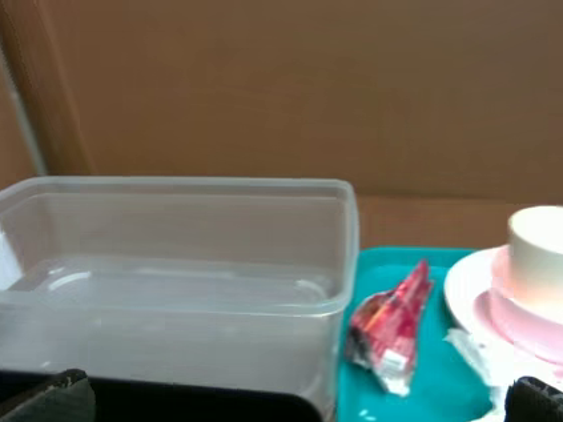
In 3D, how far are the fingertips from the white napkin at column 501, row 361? I'd put it at 8.7 inches.
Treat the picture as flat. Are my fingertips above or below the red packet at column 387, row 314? The fingertips appear below the red packet at column 387, row 314 in the picture.
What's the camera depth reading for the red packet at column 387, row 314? It's 13.5 inches away.
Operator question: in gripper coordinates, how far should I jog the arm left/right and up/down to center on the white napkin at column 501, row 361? You'd move 4.9 inches right and 4.5 inches down.
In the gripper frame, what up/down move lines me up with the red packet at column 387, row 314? Move 5.2 inches down.
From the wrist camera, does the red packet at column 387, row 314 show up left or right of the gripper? Right, that's it.
